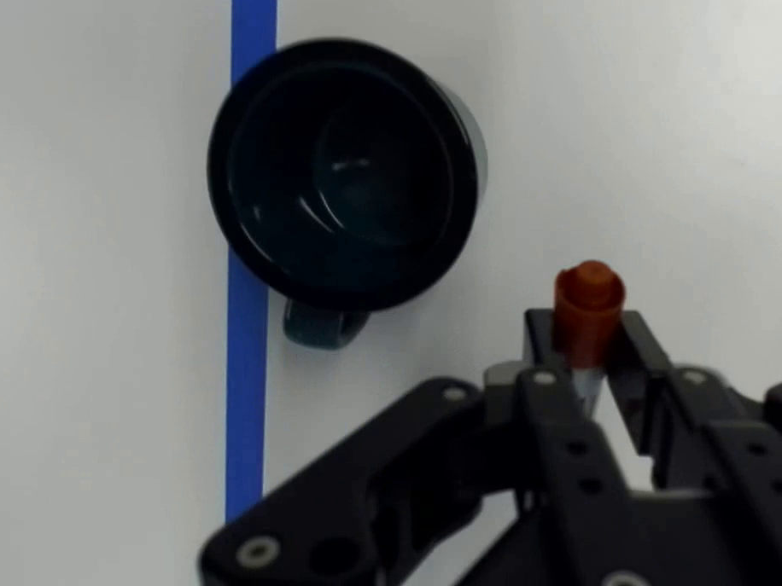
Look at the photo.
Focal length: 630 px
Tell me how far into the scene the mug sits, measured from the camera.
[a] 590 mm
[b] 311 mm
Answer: [b] 311 mm
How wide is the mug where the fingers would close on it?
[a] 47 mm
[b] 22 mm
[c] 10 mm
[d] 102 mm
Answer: [d] 102 mm
